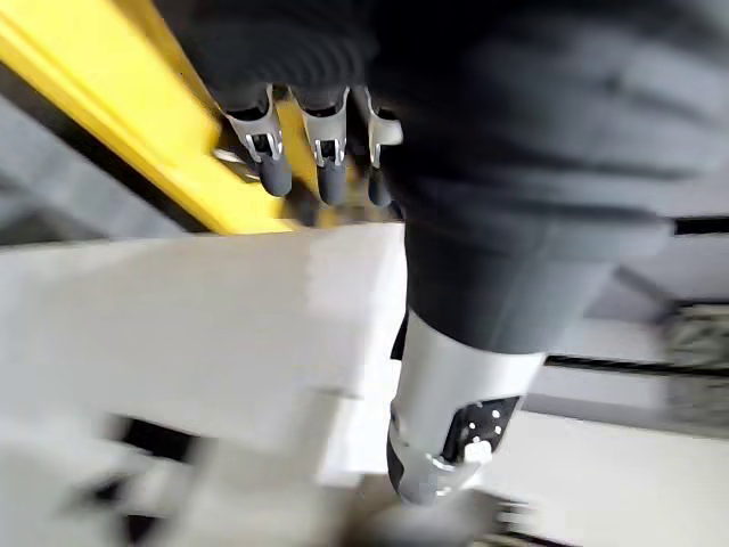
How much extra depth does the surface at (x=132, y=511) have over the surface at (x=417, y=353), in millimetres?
~65 mm

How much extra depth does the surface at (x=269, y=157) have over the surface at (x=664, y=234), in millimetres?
~86 mm

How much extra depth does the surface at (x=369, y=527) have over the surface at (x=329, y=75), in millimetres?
~48 mm

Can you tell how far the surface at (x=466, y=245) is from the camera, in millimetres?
~60 mm

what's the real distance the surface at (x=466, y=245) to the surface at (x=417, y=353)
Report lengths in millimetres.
~32 mm

